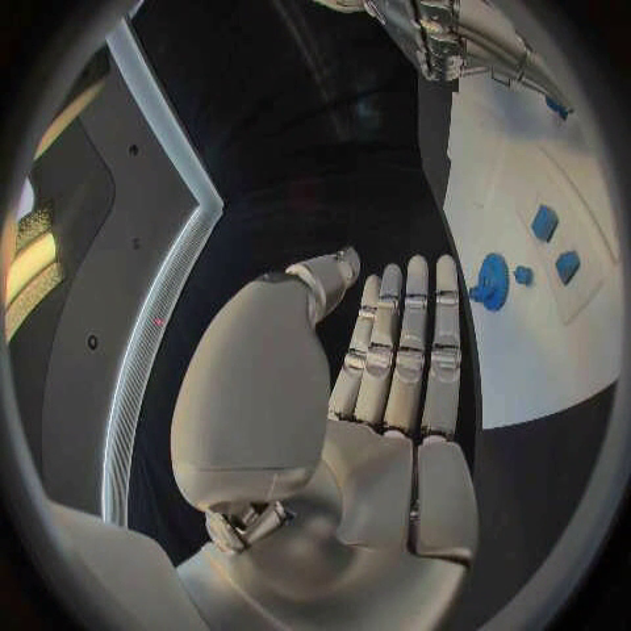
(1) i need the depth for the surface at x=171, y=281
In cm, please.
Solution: 116.3 cm
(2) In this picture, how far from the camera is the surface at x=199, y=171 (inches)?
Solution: 58.2 in
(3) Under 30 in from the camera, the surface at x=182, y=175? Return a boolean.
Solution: false
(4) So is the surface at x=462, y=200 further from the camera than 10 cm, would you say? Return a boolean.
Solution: true
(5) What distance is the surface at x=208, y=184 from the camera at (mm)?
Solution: 1559 mm
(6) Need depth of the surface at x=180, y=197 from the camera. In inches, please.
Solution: 52.2 in
